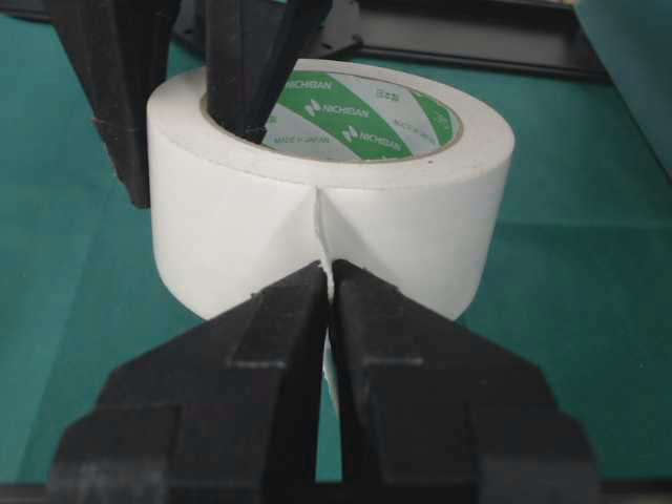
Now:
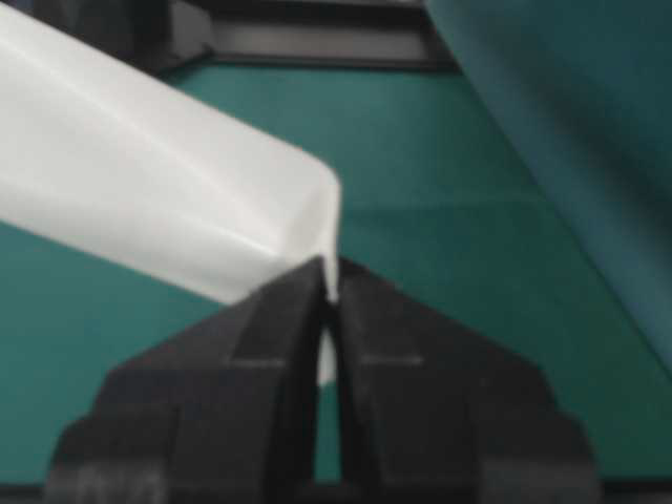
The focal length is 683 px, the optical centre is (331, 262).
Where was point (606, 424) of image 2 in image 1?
out of view
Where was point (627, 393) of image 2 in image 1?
out of view
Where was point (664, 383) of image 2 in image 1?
out of view
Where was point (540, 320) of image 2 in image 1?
out of view
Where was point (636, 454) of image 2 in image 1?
out of view
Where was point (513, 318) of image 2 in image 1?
out of view
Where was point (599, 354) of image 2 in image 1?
out of view
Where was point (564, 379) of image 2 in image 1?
out of view
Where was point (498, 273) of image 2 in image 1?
out of view
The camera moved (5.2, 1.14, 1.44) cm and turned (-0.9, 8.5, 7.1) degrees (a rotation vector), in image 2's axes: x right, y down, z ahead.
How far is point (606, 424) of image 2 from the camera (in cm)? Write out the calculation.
Match in image 1: out of view, so can't triangulate
Estimated depth ≈ 26.2 cm
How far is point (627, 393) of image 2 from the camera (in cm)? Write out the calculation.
Match in image 1: out of view, so can't triangulate
Estimated depth ≈ 27.5 cm
